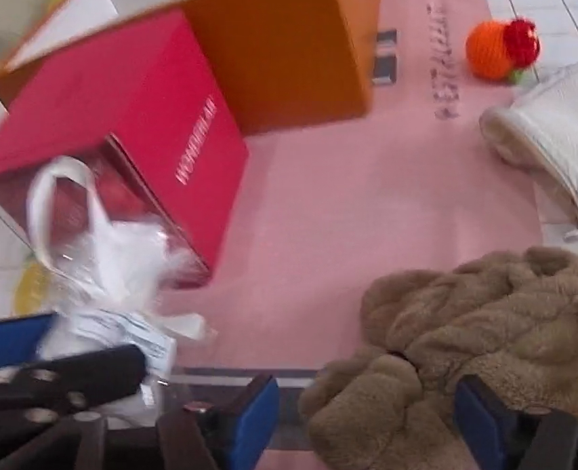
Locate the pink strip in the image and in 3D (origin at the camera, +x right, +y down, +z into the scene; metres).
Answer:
(349,187), at (0.036, -0.029, 0.306)

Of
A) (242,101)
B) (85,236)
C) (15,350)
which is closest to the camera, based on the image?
(15,350)

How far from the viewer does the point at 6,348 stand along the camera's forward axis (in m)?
0.171

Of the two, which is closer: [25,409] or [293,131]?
[25,409]

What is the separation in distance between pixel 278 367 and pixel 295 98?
17.9cm

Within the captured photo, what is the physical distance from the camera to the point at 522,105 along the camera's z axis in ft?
0.934

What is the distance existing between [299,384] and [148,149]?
13.5cm

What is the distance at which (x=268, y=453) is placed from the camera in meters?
0.220

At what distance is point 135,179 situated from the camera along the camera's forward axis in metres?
0.237

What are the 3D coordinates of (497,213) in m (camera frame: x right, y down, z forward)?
(0.112, -0.012, 0.259)

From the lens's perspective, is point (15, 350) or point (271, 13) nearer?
point (15, 350)

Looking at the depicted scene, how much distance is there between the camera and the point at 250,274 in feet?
0.953

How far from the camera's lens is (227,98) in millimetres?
338

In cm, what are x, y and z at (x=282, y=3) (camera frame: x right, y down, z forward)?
(-0.7, -13.4, 27.6)

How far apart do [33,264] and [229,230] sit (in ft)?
0.586

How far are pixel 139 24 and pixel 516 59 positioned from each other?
0.795ft

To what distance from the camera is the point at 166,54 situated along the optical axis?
0.835ft

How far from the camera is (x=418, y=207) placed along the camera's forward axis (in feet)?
0.915
